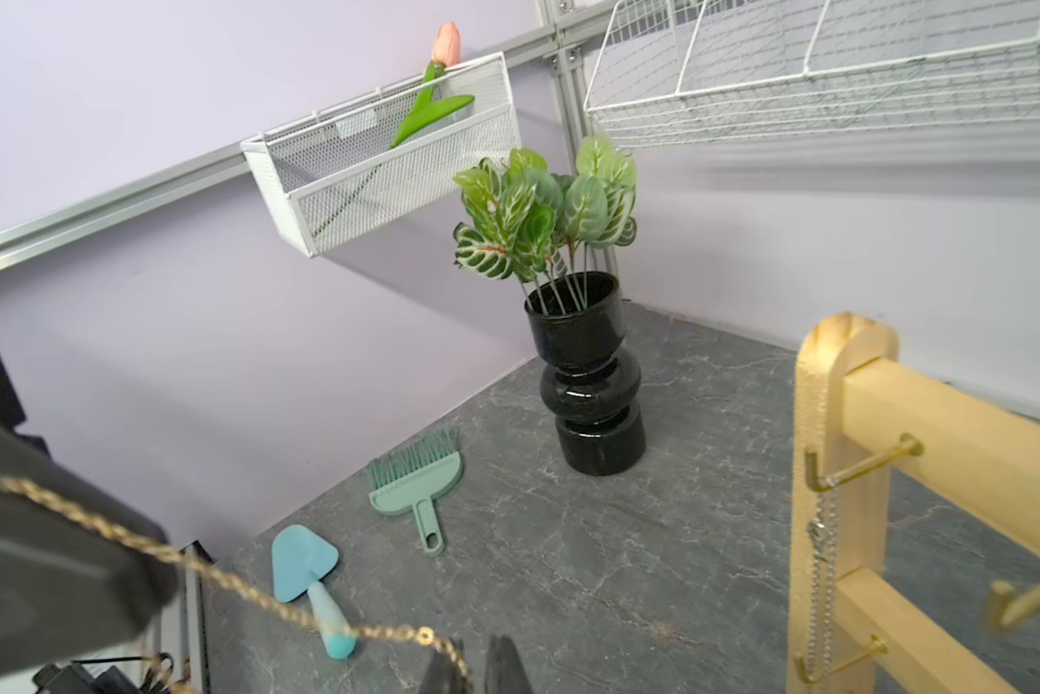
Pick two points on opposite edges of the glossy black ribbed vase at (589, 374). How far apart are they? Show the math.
Physical size ≈ 9.9 cm
Endpoints: (540, 387), (638, 363)
Apparent size = √((638 - 540)² + (387 - 363)²) = 101 px
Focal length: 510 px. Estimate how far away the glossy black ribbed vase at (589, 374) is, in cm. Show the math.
Depth = focal length · physical size / apparent size = 510 · 9.9 / 101 = 50.0 cm
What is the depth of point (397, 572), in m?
0.518
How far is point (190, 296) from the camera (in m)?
0.571
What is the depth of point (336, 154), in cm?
59.6
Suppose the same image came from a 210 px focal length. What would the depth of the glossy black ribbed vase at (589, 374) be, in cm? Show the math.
Depth = focal length · physical size / apparent size = 210 · 9.9 / 101 = 20.6 cm
